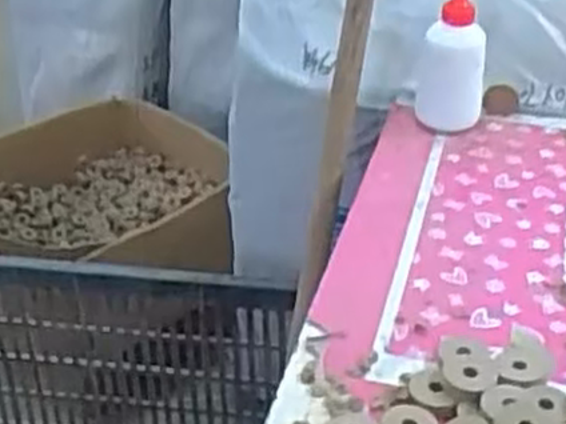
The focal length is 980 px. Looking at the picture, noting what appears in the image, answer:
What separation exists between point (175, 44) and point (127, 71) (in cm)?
10.5

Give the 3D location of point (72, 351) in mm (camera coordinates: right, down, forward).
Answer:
(-266, 177, 1247)

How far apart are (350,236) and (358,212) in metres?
0.040

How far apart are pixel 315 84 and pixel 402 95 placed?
0.308ft

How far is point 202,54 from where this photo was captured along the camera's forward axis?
182.0 cm

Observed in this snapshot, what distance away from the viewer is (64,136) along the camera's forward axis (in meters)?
1.732

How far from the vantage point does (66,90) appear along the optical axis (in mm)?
1874

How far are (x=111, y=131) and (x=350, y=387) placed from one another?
3.875 feet

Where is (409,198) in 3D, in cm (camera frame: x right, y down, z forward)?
(10.5, -1.2, 81.1)

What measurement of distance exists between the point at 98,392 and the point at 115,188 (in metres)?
0.506

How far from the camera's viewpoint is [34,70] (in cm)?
185.3

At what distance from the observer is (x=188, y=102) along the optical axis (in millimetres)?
1890

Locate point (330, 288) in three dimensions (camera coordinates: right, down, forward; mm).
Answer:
(35, 56, 710)

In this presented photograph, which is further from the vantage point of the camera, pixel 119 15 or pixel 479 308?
pixel 119 15

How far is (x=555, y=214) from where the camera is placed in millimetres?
800

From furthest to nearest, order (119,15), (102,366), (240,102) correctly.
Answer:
(119,15) > (102,366) > (240,102)

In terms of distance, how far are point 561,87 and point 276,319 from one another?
1.408 feet

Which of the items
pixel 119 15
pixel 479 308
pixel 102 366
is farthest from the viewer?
pixel 119 15

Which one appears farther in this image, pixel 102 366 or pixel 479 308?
pixel 102 366

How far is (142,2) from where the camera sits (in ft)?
5.798

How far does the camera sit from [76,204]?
167.8 cm

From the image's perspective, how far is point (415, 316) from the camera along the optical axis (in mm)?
690
